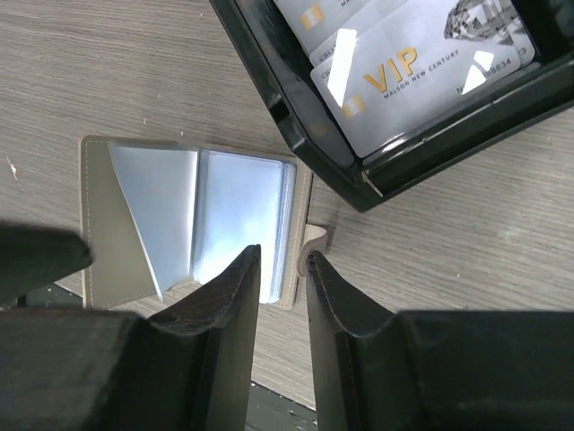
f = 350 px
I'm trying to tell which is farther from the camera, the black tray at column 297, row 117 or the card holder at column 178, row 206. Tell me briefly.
The more distant is the card holder.

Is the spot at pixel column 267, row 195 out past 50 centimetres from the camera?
no

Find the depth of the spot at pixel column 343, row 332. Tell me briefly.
I'd estimate 6.0 centimetres.

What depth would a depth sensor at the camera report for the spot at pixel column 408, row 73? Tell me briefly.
It's about 17.2 centimetres away.

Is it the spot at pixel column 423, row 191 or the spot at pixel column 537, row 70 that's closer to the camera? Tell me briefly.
Should be the spot at pixel column 537, row 70.

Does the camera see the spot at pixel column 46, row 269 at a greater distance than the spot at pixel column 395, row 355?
yes

